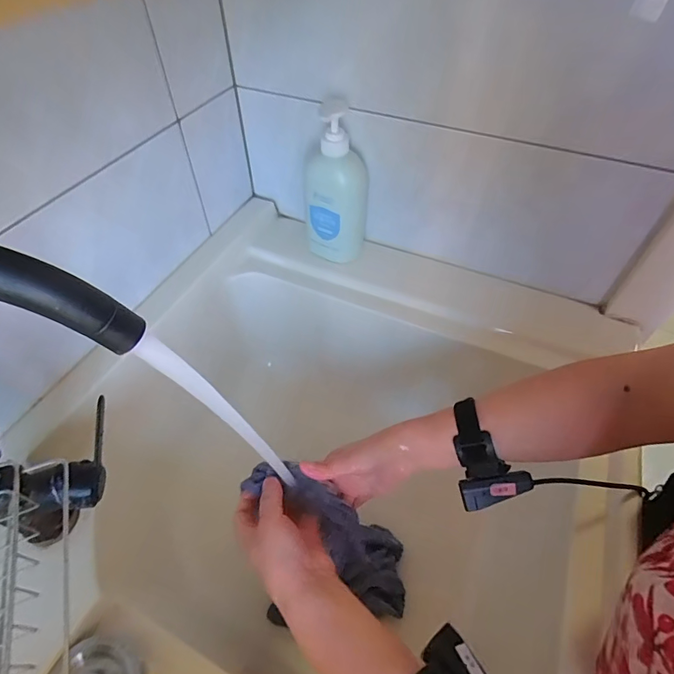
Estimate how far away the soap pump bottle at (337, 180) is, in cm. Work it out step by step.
Edge pixels: (337, 96), (337, 263)
Actual size ≈ 24.1 cm
Size in the image = 263 − 96 = 167 px
Focal length ≈ 410 px
Depth = focal length × actual size ÷ size in the image = 410 × 24.1 ÷ 167 = 59.2 cm
